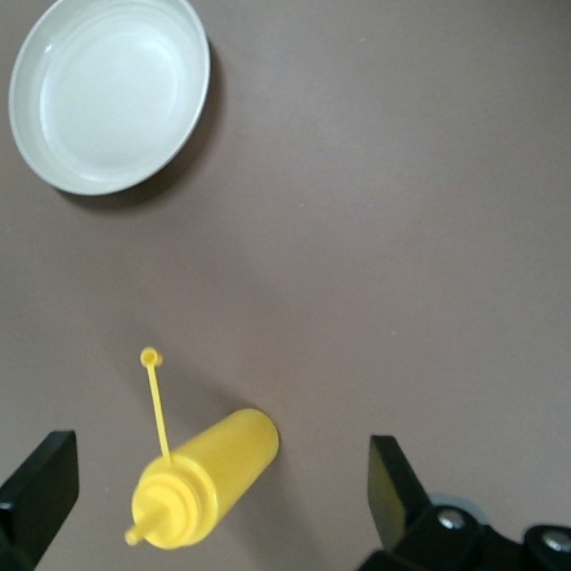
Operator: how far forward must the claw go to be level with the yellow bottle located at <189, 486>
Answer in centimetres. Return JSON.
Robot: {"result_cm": 8.2}
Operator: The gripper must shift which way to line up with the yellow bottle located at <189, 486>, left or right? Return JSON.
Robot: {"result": "left"}
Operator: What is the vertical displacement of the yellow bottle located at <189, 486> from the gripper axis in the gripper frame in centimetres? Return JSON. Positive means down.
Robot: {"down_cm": 6.3}
